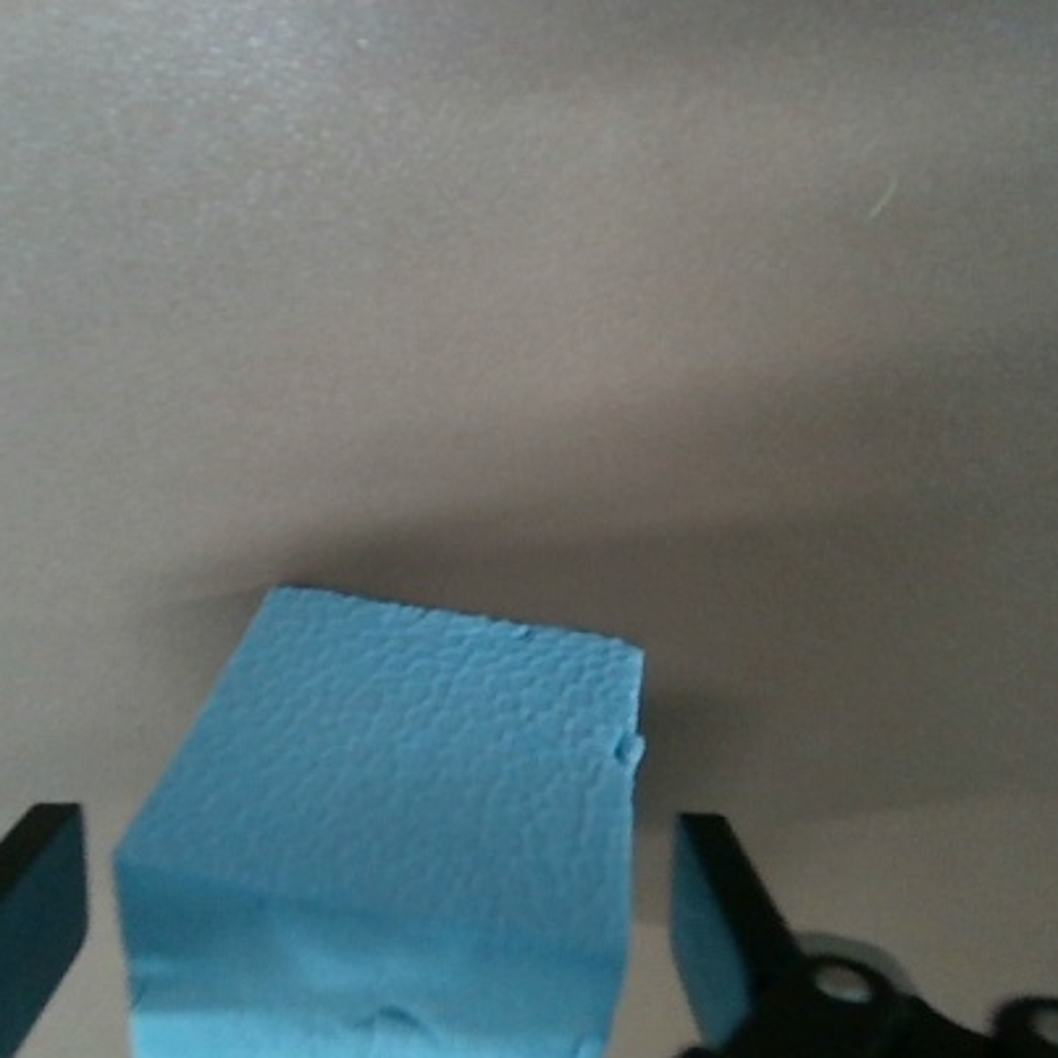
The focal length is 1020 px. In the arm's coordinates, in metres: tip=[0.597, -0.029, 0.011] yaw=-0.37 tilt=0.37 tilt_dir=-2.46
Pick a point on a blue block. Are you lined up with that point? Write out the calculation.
Blue block: at (374, 859)
Spot straight below the gripper: (395, 827)
Gap right in the picture ≈ 0.010 m, ignoring height (the point only appears left of the landing spot because of the viewpoint)
Gap up in the picture ≈ 0.039 m, ignoring height (the point only appears below the landing spot because of the viewpoint)
Picture right, in the arm's axes = (cos(yaw), sin(yaw)) = (cos(-0.37), sin(-0.37)) = (0.932, -0.362)
Picture up, in the arm's axes = (-sin(yaw), cos(yaw)) = (0.362, 0.932)
Move = gap right × picture right + gap up × picture up = 0.010 × (0.932, -0.362) + 0.039 × (0.362, 0.932) = (0.023, 0.033) m
Target = tip + move = (0.597, -0.029) + (0.023, 0.033) = (0.620, 0.004) m
Length of the move = √(0.023² + 0.033²) = 0.040 m
Lined up (within 0.02 m)? 0.040 ≥ 0.02, so no
